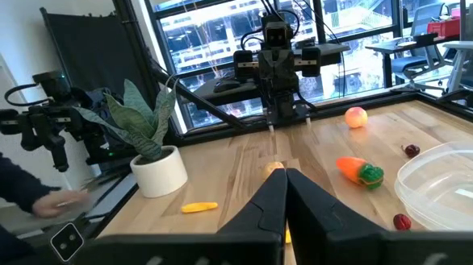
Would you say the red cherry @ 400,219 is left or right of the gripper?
right
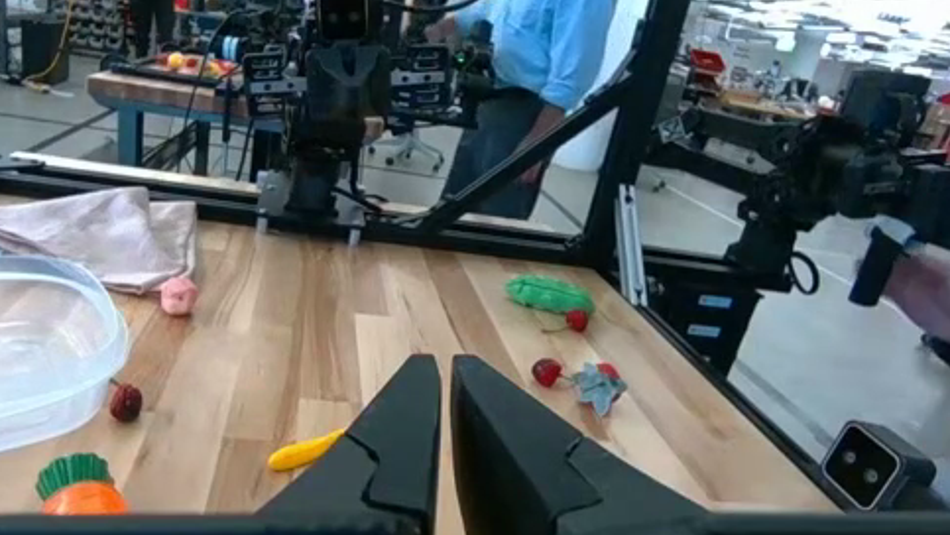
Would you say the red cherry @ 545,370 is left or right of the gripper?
right
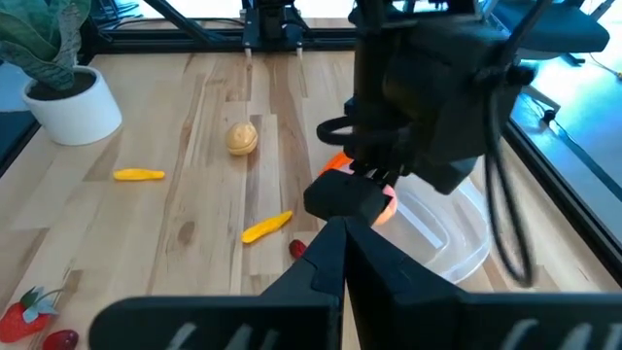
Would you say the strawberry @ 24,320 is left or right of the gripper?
left
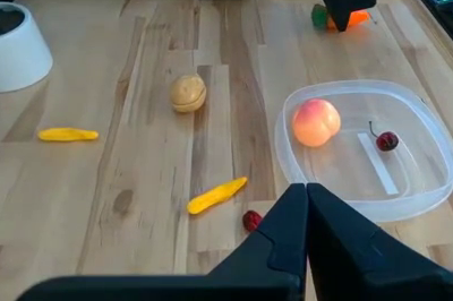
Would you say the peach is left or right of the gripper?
right
